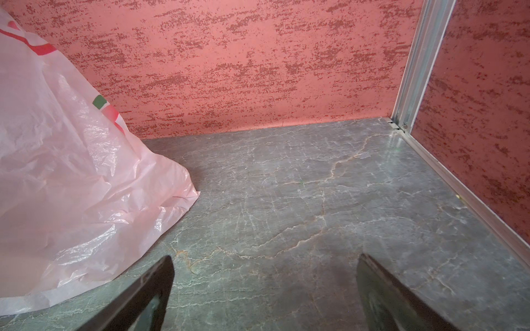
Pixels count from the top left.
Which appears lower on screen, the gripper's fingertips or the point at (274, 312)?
the point at (274, 312)
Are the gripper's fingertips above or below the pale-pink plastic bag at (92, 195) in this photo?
below
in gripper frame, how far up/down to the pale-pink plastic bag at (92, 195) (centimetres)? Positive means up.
-3.4
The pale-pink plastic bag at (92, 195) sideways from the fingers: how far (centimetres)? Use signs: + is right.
-17.9
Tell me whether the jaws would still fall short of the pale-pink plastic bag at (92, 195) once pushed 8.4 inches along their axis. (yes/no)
no
